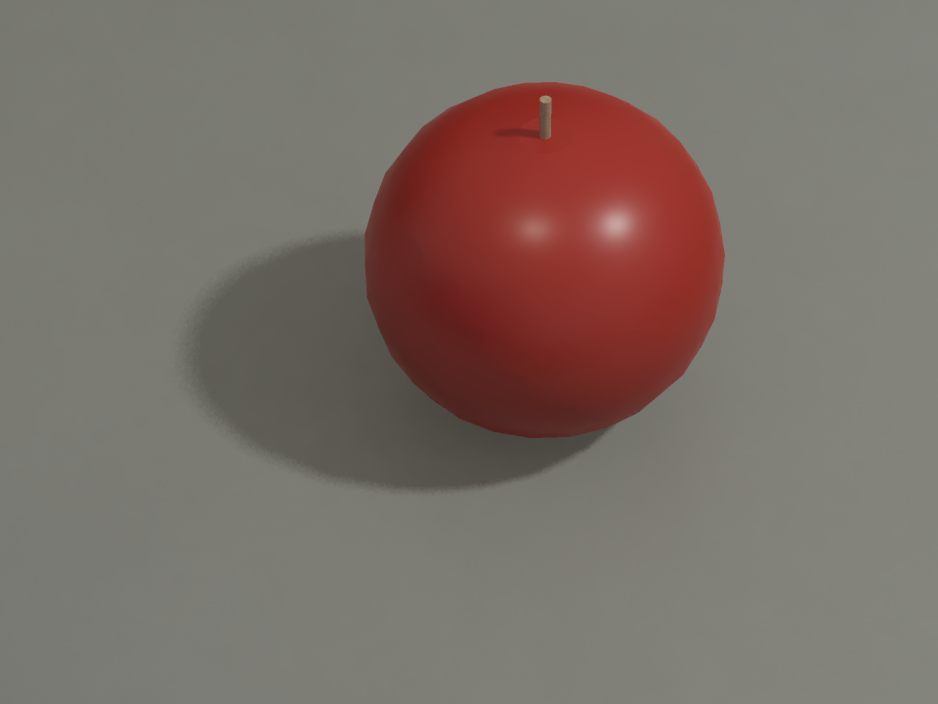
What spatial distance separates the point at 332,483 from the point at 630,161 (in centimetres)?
10.3

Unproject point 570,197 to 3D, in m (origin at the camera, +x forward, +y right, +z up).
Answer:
(0.495, 0.021, 0.033)

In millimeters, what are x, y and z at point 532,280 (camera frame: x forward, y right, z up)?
(493, 13, 15)

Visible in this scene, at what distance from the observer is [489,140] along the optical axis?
1.661ft

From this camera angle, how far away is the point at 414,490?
53.5 cm

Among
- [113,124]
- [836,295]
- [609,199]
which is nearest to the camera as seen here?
[609,199]

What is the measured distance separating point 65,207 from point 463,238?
5.80 inches

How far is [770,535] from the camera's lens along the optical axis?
1.722ft

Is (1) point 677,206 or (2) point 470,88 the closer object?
(1) point 677,206

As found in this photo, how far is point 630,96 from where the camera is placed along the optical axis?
62.8cm

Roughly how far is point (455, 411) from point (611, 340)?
0.144 ft

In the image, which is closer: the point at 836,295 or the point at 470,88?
the point at 836,295

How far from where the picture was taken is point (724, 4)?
65.5 cm

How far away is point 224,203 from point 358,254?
40mm

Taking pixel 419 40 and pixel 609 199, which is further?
pixel 419 40

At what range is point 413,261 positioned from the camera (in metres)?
0.504

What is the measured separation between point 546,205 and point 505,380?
1.54 inches

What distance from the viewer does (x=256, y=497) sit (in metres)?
0.535

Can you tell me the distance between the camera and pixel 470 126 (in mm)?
511

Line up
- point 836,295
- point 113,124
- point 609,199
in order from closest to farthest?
point 609,199 < point 836,295 < point 113,124

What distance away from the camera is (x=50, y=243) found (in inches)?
23.33

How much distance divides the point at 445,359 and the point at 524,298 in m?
0.025

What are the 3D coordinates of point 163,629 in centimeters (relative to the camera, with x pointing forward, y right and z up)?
(50.9, -6.6, -6.0)
